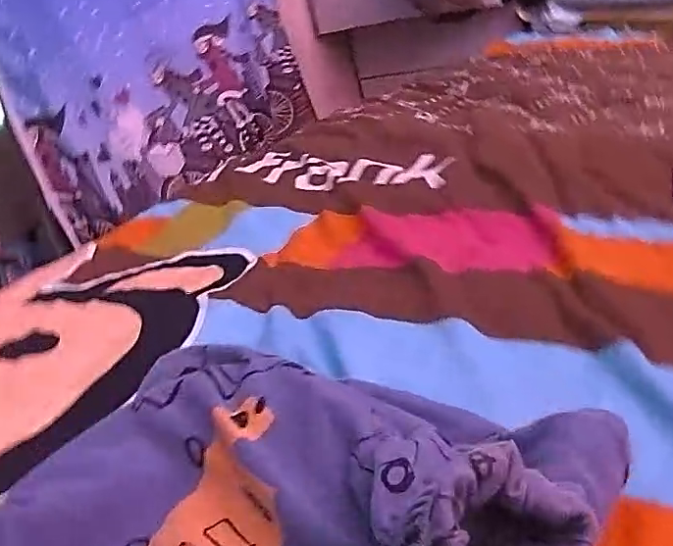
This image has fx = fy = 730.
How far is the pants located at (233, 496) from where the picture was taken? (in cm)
21.1 cm

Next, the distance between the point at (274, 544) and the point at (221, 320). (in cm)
22.1 cm

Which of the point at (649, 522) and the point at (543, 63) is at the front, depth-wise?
the point at (649, 522)

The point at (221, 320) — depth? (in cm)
39.5 cm

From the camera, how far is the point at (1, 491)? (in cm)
28.7 cm

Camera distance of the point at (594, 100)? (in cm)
73.3 cm

